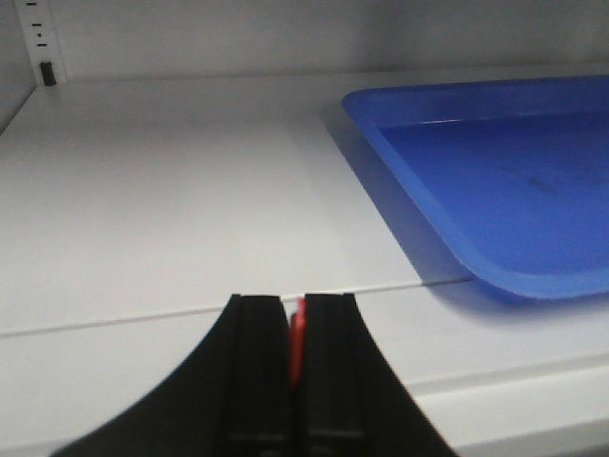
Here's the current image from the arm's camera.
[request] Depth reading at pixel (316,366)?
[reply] 8.7 centimeters.
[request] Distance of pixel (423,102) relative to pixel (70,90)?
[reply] 35.7 centimeters.
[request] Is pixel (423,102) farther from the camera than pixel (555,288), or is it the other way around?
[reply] Pixel (423,102).
